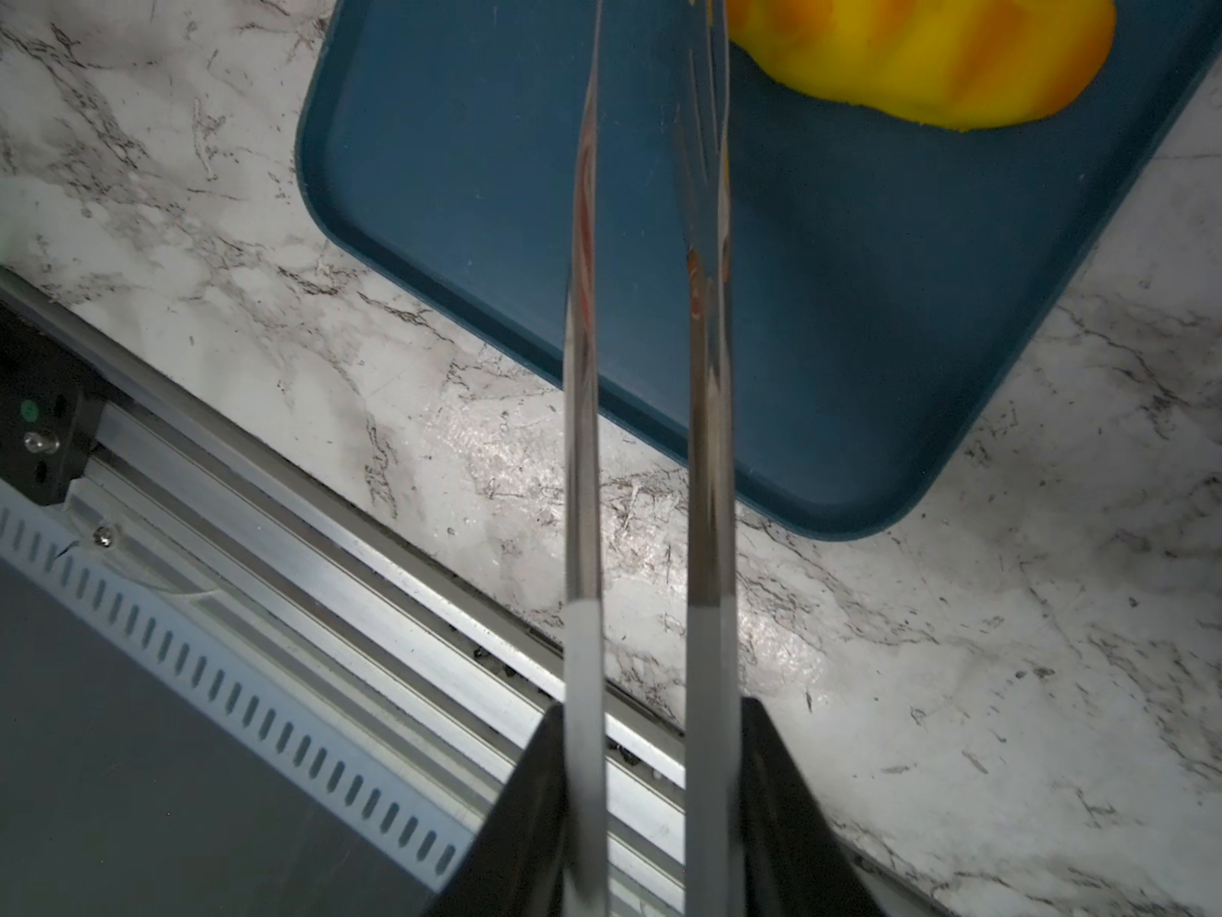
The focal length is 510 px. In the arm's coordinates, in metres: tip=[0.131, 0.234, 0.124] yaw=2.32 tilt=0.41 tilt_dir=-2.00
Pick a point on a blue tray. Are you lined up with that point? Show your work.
Blue tray: pixel (916, 237)
Going straight down, the gripper lands at: (653, 738)
Offset right in the image: about 0.074 m
Offset up in the image: about 0.110 m
Image right, in the arm's axes = (cos(yaw), sin(yaw)) = (cos(2.32), sin(2.32)) = (-0.681, 0.732)
Image up, in the arm's axes = (-sin(yaw), cos(yaw)) = (-0.732, -0.681)
Move = offset right * image right + offset up * image up = 0.074 * (-0.681, 0.732) + 0.110 * (-0.732, -0.681) = (-0.131, -0.021) m
Goal = tip + move = (0.131, 0.234) + (-0.131, -0.021) = (0.000, 0.213) m
Length of the move = sqrt((-0.131)^2 + (-0.021)^2) = 0.133 m
Lined up (within 0.02 m)? 0.133 >= 0.02, so no
